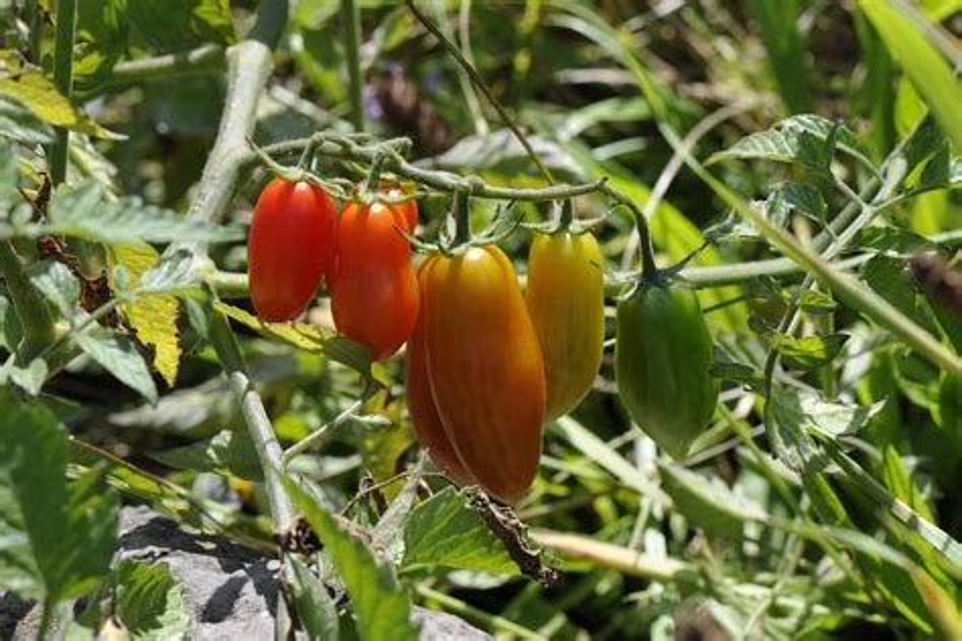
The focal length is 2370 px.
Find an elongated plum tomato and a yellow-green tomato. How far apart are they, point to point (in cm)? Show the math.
Elongated plum tomato: pixel (486, 368), depth ≈ 61.5 cm
Yellow-green tomato: pixel (567, 315), depth ≈ 62.9 cm
Difference in the image plane ≈ 2.6 cm
Depth difference = 62.9 - 61.5 = 1.4 cm
Total distance = √(difference in the image plane² + depth difference²) = √(2.6² + 1.4²) = 3.0 cm
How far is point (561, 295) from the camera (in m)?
0.628
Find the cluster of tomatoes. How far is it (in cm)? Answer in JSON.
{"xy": [484, 329], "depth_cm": 61.3}
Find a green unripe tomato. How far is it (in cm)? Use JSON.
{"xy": [666, 366], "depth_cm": 62.7}
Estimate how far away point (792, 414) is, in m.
0.615
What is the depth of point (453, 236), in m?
0.618
